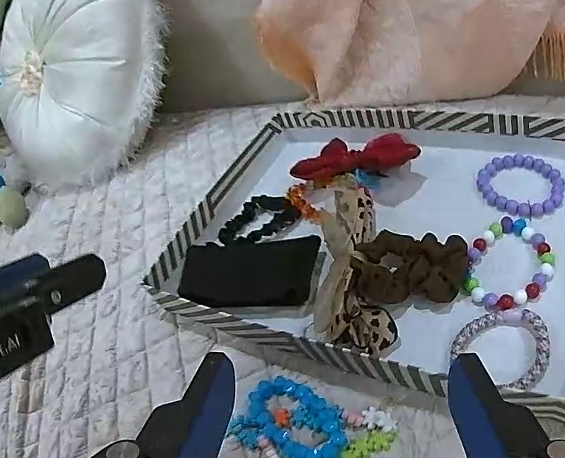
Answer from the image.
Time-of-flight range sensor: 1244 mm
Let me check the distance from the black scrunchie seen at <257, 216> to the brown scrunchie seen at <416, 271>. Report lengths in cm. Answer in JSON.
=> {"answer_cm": 17.6}
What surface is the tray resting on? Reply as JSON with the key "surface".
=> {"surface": "pale quilted fabric"}
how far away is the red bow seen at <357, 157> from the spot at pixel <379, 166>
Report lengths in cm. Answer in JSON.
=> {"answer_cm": 2.1}
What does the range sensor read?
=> 1244 mm
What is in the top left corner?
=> a white cushion with fluffy trim
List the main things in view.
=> tray, scrunchies, red bow, beaded bracelets, black rectangular item, cushion, peach cloth
